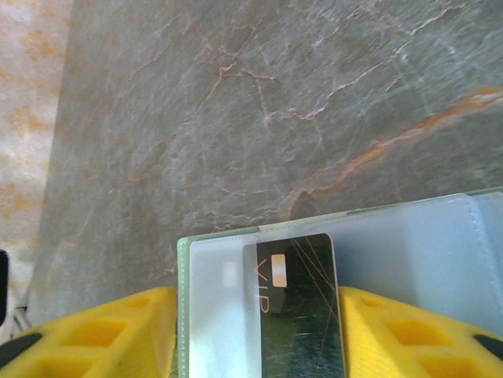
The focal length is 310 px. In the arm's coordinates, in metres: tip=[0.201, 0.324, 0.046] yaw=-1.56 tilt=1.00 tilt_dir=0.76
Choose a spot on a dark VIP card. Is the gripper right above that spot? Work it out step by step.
Dark VIP card: at (295, 271)
Spot straight below the gripper: (278, 298)
Gap right in the picture ≈ 0.006 m
Gap up in the picture ≈ 0.009 m
Picture right, in the arm's axes = (cos(yaw), sin(yaw)) = (cos(-1.56), sin(-1.56)) = (0.011, -1.000)
Picture up, in the arm's axes = (-sin(yaw), cos(yaw)) = (1.000, 0.011)
Move = gap right × picture right + gap up × picture up = 0.006 × (0.011, -1.000) + 0.009 × (1.000, 0.011) = (0.009, -0.006) m
Target = tip + move = (0.201, 0.324) + (0.009, -0.006) = (0.210, 0.318) m
Distance to move = √(0.009² + (-0.006)²) = 0.011 m
Lined up (within 0.02 m)? 0.011 < 0.02, so yes
